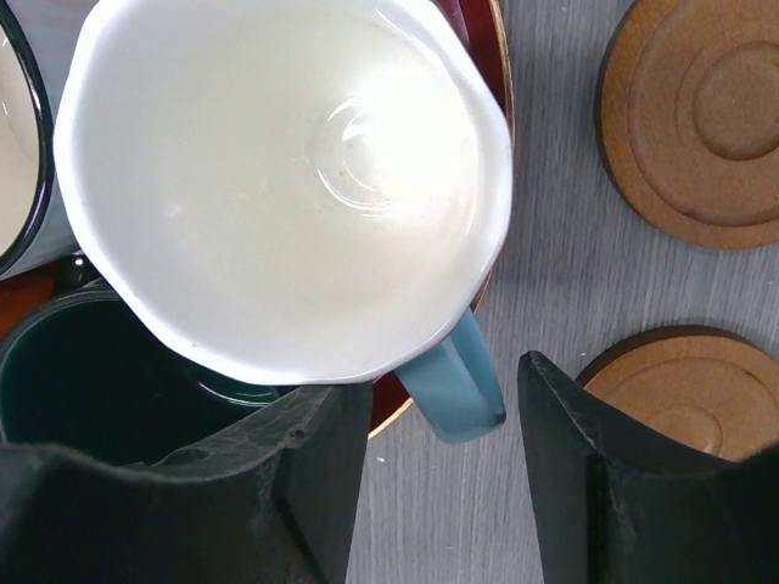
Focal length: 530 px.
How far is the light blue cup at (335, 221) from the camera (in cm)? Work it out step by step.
True span ≈ 8.1 cm
Endpoints: (71, 221), (509, 221)
Span in the image = 509 − 71 = 438 px
Distance from the camera = focal length × true span / span in the image = 530 × 8.1 / 438 = 9.8 cm
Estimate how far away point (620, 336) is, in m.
0.229
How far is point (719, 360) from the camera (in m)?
0.221
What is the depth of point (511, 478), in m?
0.254
